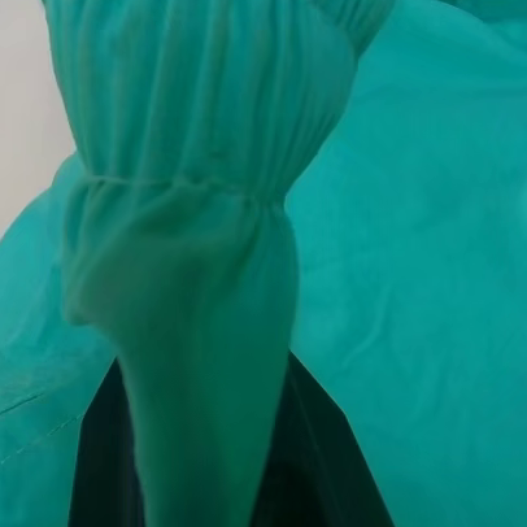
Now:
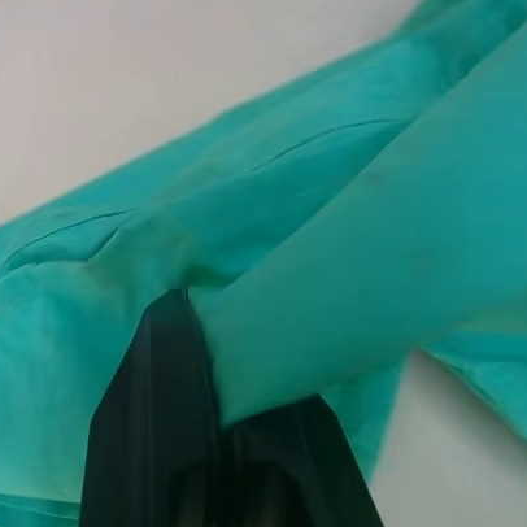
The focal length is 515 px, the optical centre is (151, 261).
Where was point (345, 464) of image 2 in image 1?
on the gripper
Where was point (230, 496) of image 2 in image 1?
on the gripper
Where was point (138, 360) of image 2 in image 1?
on the gripper
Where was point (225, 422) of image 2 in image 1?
on the gripper
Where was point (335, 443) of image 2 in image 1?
on the gripper
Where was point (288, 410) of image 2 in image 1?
on the gripper
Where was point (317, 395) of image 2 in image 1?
on the gripper
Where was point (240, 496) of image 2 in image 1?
on the gripper
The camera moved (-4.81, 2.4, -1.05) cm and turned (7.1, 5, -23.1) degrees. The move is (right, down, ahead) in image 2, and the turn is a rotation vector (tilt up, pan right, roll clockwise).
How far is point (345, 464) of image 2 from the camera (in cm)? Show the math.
In image 1: it moves with the camera, so can't triangulate
Estimated depth ~ 6.0 cm
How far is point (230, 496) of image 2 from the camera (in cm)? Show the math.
In image 1: it moves with the camera, so can't triangulate
Estimated depth ~ 6.2 cm
